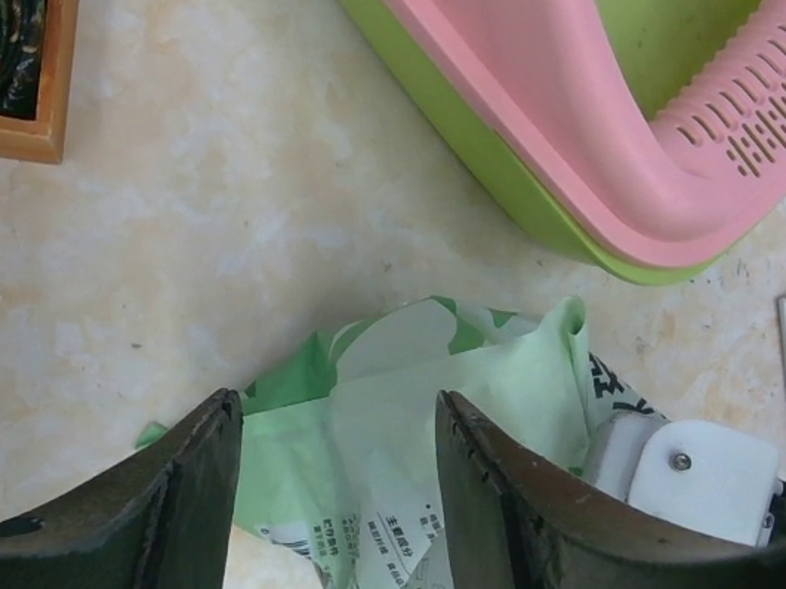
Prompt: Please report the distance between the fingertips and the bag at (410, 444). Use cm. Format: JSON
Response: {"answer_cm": 9.7}

